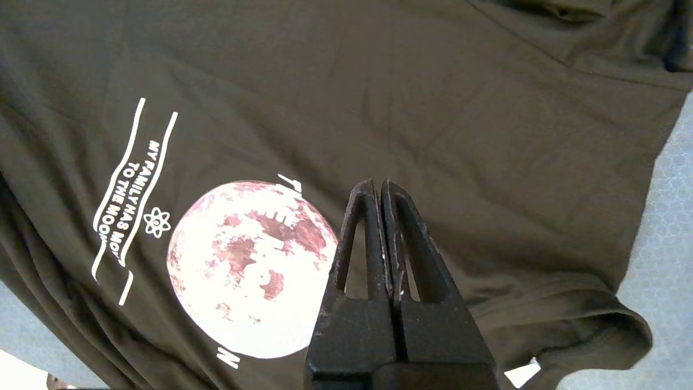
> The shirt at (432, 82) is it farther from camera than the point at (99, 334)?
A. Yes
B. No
B. No
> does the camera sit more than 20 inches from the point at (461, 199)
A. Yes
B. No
B. No
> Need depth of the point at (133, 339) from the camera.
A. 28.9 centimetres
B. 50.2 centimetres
A. 28.9 centimetres
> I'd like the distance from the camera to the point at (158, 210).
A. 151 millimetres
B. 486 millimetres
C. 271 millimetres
C. 271 millimetres
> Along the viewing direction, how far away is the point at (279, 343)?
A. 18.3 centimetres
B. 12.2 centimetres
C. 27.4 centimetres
C. 27.4 centimetres
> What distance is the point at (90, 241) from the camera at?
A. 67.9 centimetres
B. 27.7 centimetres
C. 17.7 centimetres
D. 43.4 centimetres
B. 27.7 centimetres
